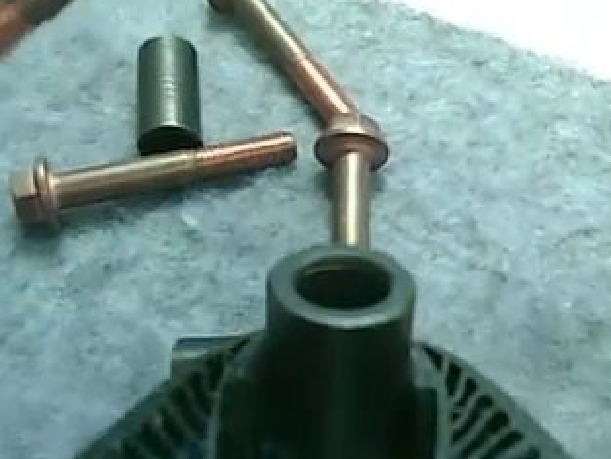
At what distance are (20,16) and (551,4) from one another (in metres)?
0.200

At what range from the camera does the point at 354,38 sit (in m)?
0.277

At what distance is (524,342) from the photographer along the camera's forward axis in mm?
215

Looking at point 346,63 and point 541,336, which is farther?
point 346,63

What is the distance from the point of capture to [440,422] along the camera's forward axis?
4.21 inches

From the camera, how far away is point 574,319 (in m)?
0.217

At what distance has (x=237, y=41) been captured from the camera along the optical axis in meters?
0.278

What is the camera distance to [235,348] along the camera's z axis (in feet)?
0.404

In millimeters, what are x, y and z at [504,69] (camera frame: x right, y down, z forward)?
(62, -50, 267)

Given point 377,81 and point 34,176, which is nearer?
point 34,176

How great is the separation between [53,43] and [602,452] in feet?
0.651

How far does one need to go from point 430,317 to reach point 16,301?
104 millimetres

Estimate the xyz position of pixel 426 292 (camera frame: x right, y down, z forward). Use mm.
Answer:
(31, 16, 224)

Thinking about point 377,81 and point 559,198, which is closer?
point 559,198

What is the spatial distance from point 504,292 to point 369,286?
0.111 metres

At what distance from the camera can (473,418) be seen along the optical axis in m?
0.107

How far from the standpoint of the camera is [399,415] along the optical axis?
4.60 inches
